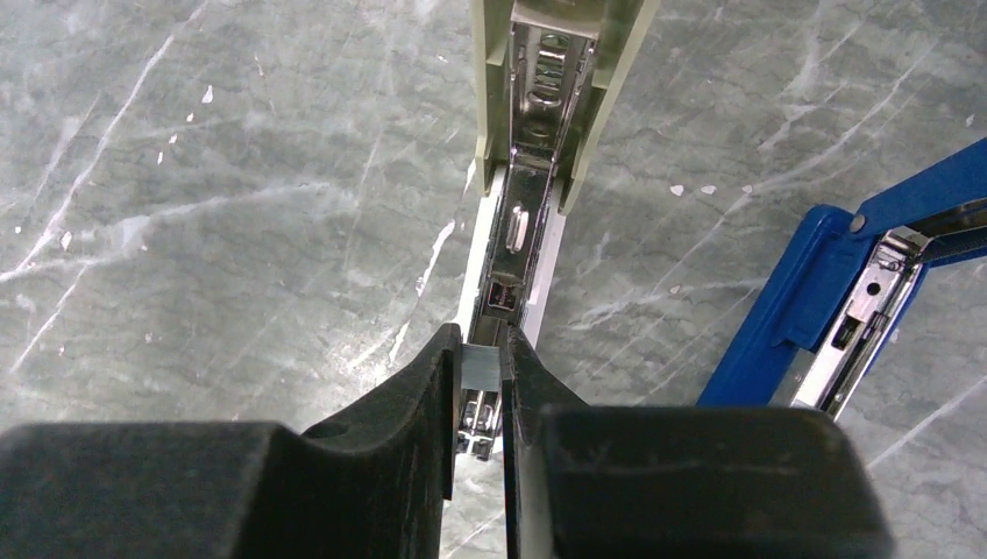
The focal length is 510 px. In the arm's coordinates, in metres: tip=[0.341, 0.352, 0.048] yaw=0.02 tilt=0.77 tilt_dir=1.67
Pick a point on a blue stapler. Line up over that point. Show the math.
Blue stapler: at (803, 305)
Spot straight below the gripper: (486, 335)
Error right in the image ≈ 0.102 m
Error up in the image ≈ 0.007 m
Image right, in the arm's axes = (cos(yaw), sin(yaw)) = (cos(0.02), sin(0.02)) = (1.000, 0.020)
Image up, in the arm's axes = (-sin(yaw), cos(yaw)) = (-0.020, 1.000)
Move = error right × image right + error up × image up = 0.102 × (1.000, 0.020) + 0.007 × (-0.020, 1.000) = (0.102, 0.009) m
Goal = tip + move = (0.341, 0.352) + (0.102, 0.009) = (0.443, 0.361) m
Length of the move = √(0.102² + 0.009²) = 0.102 m
Lined up before moving (within 0.02 m)? 0.102 ≥ 0.02, so no
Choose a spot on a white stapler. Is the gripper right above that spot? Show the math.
White stapler: at (526, 221)
Spot straight below the gripper: (486, 335)
Error right in the image ≈ 0.013 m
Error up in the image ≈ 0.035 m
Image right, in the arm's axes = (cos(yaw), sin(yaw)) = (cos(0.02), sin(0.02)) = (1.000, 0.020)
Image up, in the arm's axes = (-sin(yaw), cos(yaw)) = (-0.020, 1.000)
Move = error right × image right + error up × image up = 0.013 × (1.000, 0.020) + 0.035 × (-0.020, 1.000) = (0.012, 0.035) m
Goal = tip + move = (0.341, 0.352) + (0.012, 0.035) = (0.353, 0.387) m
Length of the move = √(0.012² + 0.035²) = 0.037 m
Lined up (within 0.02 m)? 0.037 ≥ 0.02, so no
